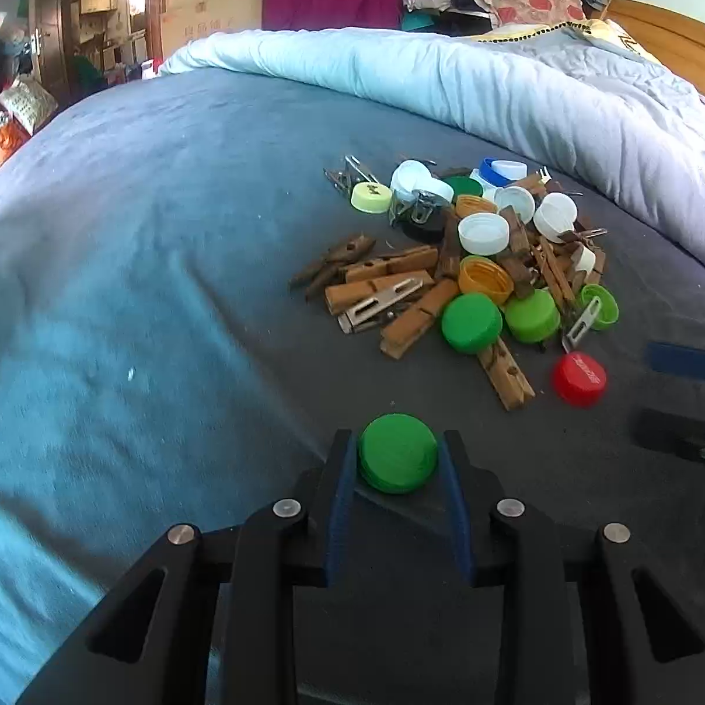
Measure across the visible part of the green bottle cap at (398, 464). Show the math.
Real size: about 3.0 cm
Edges: (398, 412), (398, 494)
Size in pixels = 494 - 412 = 82 px
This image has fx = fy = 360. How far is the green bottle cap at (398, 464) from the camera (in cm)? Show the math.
Distance = focal length * real size / size in pixels = 360 * 3.0 / 82 = 13.2 cm
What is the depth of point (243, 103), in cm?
41.0
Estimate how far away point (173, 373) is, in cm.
13.9
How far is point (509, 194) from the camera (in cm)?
24.1
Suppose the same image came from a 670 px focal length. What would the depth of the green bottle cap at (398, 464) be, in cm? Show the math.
Distance = focal length * real size / size in pixels = 670 * 3.0 / 82 = 24.5 cm
